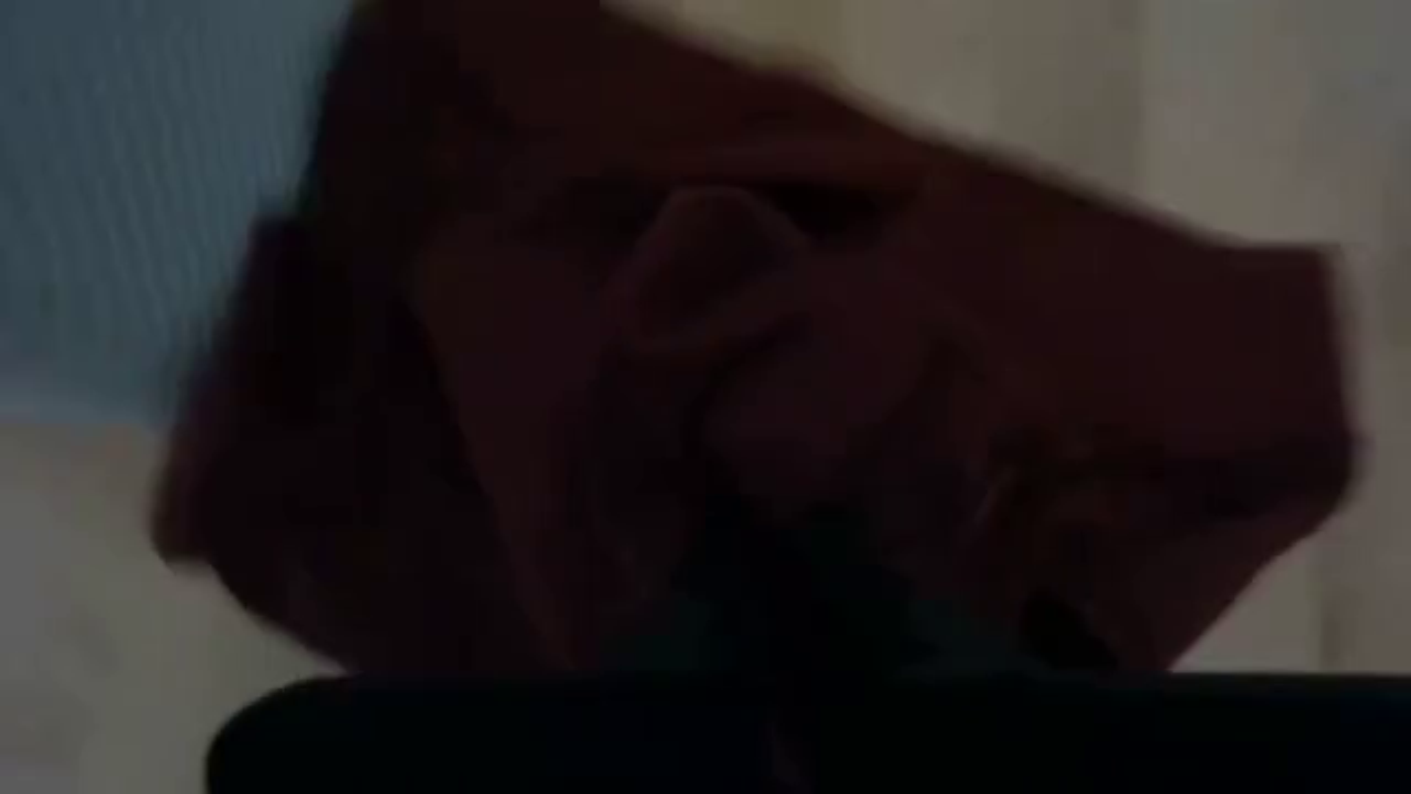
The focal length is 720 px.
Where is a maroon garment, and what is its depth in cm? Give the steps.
Location: (633, 294)
Opposite edges: (252, 257), (1231, 598)
Size in pixels = √((1231 - 252)² + (598 - 257)²) = 1037 px
Real size ≈ 21.5 cm
Depth = focal length × real size / size in pixels = 720 × 21.5 / 1037 = 14.9 cm
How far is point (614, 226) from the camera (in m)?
0.158
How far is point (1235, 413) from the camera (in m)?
0.167
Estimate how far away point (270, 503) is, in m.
0.141
